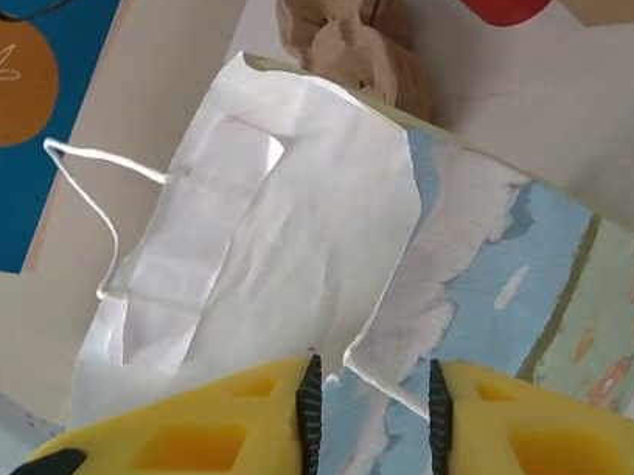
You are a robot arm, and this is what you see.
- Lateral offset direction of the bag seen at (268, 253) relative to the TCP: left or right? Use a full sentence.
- Measured against the claw, the bag seen at (268, 253) lies left.
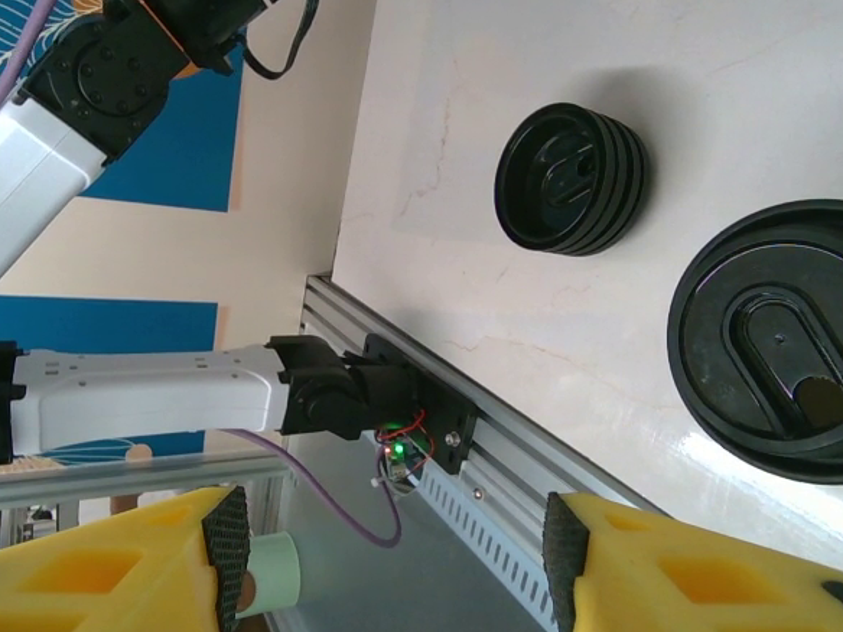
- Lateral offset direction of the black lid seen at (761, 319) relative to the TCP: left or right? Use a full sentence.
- Measured against the claw, the black lid seen at (761, 319) lies right.
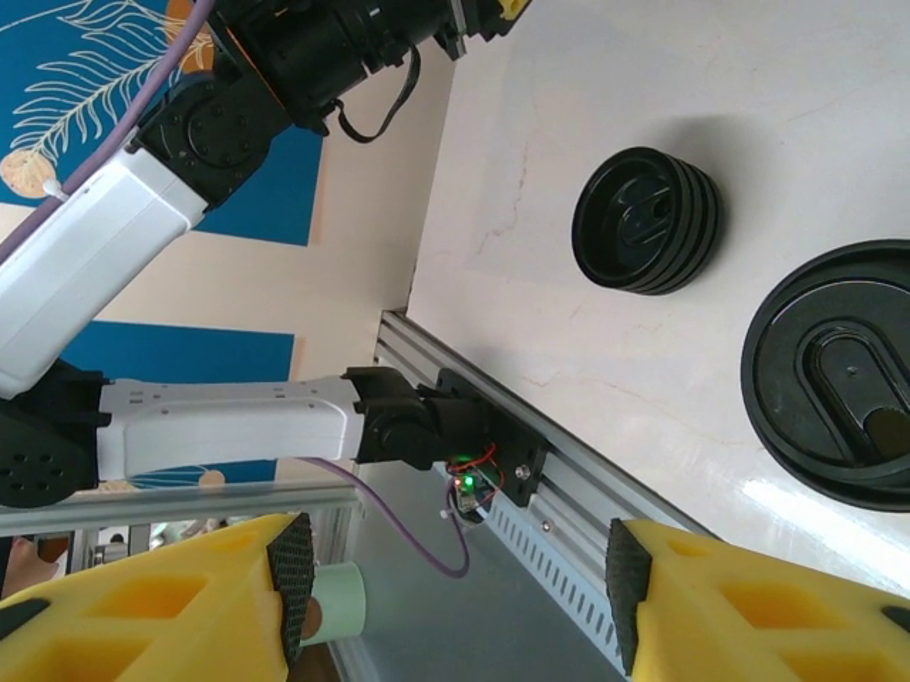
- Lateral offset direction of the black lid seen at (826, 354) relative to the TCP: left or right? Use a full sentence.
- Measured against the claw, the black lid seen at (826, 354) lies right.
